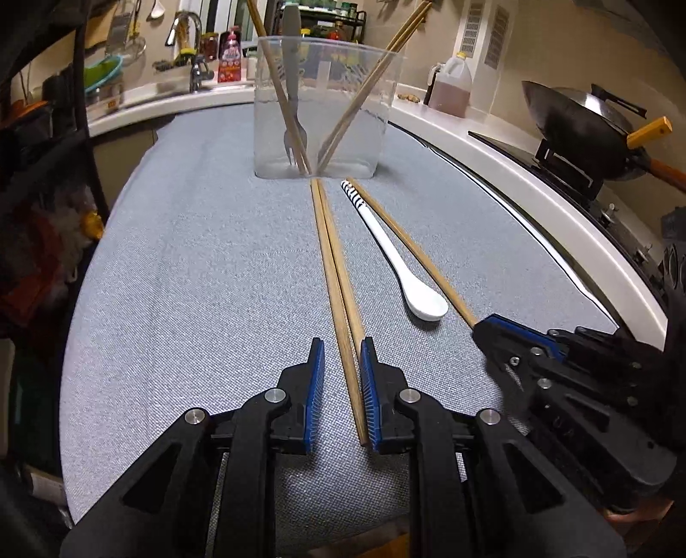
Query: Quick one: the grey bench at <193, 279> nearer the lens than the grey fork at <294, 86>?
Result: Yes
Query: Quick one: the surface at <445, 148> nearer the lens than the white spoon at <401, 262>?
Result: No
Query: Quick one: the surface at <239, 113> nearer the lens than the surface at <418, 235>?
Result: No
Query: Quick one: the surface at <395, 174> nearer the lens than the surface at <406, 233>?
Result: No
